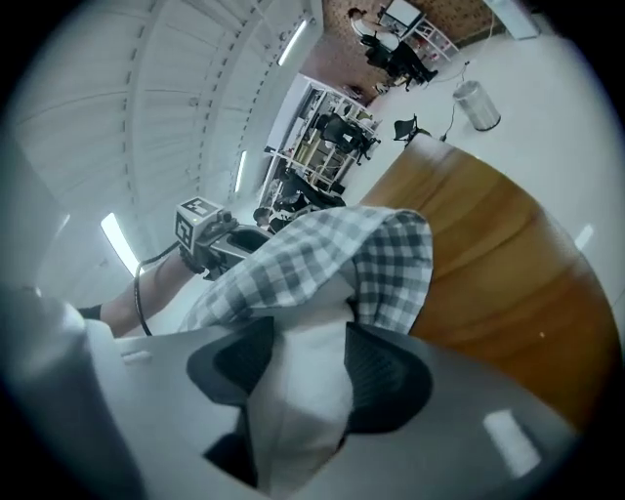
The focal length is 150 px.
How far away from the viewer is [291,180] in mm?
1436

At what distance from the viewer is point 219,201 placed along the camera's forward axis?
365.6cm

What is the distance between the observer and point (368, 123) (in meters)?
2.476
